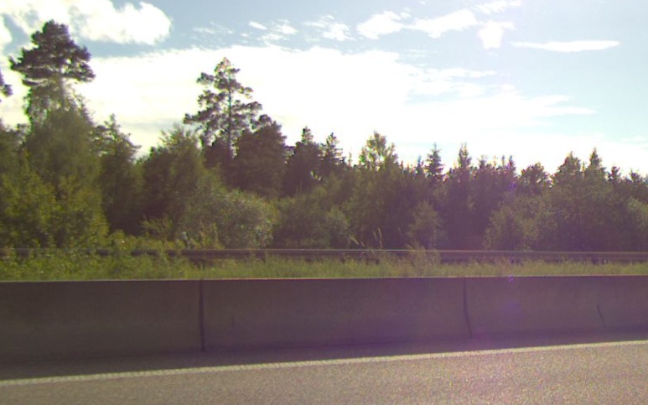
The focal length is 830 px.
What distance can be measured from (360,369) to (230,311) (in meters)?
2.51

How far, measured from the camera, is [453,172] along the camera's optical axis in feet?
260

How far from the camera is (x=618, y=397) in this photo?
678cm

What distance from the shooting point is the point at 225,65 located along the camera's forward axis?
80.9 metres

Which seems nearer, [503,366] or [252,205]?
[503,366]

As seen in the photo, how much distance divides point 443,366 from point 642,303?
5466 millimetres

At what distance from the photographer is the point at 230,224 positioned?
5489cm

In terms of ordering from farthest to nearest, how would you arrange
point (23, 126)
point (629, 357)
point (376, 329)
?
point (23, 126) → point (376, 329) → point (629, 357)

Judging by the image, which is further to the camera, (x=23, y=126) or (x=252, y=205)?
(x=23, y=126)

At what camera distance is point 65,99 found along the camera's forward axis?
63424mm

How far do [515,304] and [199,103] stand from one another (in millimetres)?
71511

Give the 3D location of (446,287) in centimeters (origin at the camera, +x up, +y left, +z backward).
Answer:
(-112, -168, -1131)

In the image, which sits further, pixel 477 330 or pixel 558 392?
pixel 477 330

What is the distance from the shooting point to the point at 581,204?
240 feet

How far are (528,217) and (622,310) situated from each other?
64.3 metres

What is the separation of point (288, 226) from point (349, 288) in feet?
165

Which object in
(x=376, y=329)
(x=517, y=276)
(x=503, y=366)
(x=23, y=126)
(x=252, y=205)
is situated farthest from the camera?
(x=23, y=126)

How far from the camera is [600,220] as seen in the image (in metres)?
71.0

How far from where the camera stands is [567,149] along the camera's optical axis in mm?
75920

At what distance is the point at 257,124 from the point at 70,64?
619 inches

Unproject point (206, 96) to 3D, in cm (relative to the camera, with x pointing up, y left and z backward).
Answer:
(934, 1025, -8031)

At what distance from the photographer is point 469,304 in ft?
37.4

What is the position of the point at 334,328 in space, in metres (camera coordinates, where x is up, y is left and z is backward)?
(-1.53, -0.16, -10.65)
